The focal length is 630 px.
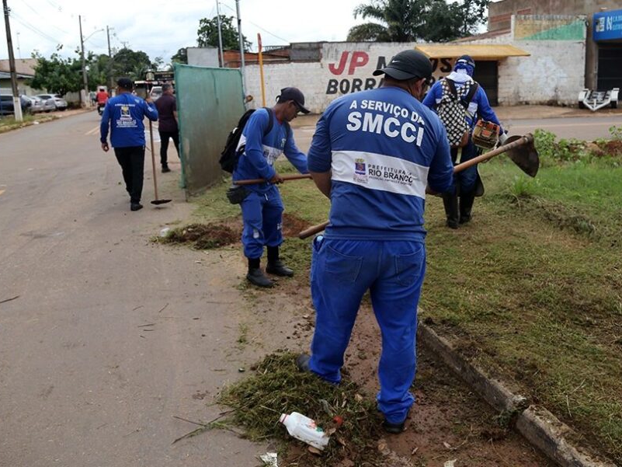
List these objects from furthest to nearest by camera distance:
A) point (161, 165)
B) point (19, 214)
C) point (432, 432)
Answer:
point (161, 165)
point (19, 214)
point (432, 432)

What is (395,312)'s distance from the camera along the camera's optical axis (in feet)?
10.8

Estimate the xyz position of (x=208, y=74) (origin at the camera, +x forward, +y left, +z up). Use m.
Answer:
(10.38, 1.67, 2.59)

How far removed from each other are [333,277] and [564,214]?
440 cm

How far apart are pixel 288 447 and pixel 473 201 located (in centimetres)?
483

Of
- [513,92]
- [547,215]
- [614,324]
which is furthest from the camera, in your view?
[513,92]

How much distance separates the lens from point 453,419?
352 centimetres

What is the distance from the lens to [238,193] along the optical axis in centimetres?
555

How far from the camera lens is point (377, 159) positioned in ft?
10.5

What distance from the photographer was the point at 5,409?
12.4ft

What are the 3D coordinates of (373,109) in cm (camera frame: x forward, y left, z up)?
(319, -32, 63)

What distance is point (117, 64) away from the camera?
234 ft

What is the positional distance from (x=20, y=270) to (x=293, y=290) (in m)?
2.89

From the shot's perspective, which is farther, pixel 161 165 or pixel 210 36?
pixel 210 36

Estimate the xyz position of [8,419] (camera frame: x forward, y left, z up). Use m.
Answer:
(3.66, 1.71, -1.06)

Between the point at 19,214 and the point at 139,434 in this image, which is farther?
the point at 19,214

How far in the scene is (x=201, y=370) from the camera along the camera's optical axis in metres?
4.21

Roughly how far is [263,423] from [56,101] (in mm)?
48888

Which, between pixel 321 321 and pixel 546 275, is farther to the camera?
pixel 546 275

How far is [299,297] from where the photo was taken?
5.47m

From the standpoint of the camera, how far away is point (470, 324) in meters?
4.49

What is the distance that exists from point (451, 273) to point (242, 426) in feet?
9.01

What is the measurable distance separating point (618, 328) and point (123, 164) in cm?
697
